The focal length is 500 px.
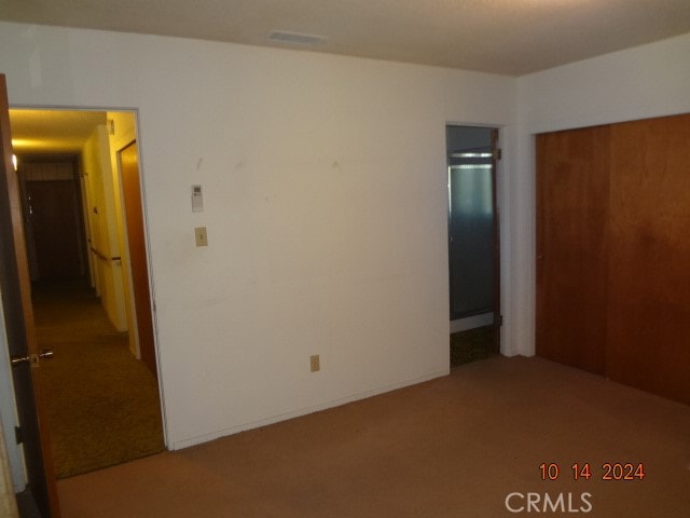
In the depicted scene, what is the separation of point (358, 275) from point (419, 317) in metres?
0.67

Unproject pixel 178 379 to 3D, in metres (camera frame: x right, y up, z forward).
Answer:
(-0.99, -0.72, 3.00)

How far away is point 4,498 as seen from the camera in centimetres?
160

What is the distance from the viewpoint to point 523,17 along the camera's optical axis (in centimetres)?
268

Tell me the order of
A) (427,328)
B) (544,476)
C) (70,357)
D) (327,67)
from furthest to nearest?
(70,357)
(427,328)
(327,67)
(544,476)

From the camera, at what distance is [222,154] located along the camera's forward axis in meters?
3.02

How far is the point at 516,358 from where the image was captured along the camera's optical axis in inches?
174

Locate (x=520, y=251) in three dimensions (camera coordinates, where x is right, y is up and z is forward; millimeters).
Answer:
(1515, 61, 4355)

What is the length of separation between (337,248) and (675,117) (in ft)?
7.77

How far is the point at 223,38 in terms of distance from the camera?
2.88 m

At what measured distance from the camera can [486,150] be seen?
5230 millimetres

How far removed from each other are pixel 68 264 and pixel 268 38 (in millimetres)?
8570

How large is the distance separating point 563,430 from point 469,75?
104 inches

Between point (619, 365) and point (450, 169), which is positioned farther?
point (450, 169)

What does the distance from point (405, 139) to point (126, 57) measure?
190 centimetres

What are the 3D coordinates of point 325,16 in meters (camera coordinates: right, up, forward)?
(-0.10, 1.24, 2.57)

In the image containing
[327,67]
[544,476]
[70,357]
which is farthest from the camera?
[70,357]

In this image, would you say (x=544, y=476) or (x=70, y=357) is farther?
(x=70, y=357)

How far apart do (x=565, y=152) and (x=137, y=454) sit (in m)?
3.75

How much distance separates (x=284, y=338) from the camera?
3.32 m

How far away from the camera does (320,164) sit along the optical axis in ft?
11.0

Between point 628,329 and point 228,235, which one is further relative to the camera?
point 628,329

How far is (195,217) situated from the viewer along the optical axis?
2.97 m
